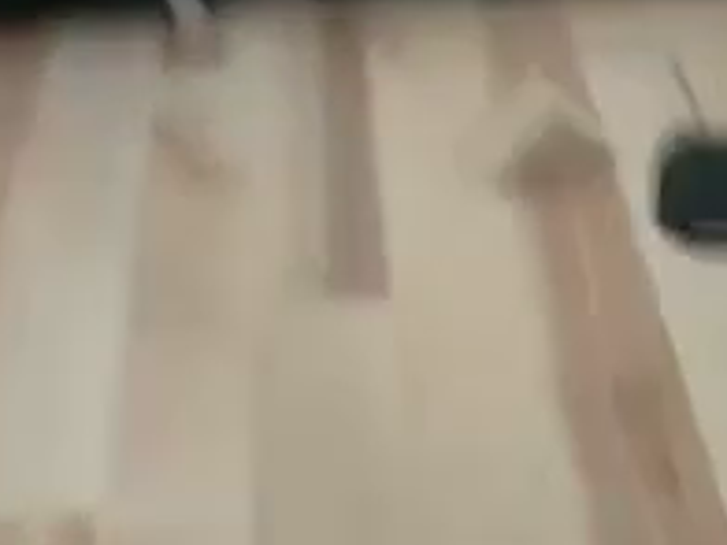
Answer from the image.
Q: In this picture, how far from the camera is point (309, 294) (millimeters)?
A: 430 mm
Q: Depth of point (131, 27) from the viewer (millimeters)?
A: 582 mm
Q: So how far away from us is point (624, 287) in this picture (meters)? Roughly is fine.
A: 0.42 m
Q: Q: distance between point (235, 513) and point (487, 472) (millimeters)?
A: 73 mm
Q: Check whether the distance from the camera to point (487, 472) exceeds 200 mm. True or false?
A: true
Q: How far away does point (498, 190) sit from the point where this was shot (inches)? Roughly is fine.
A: 19 in
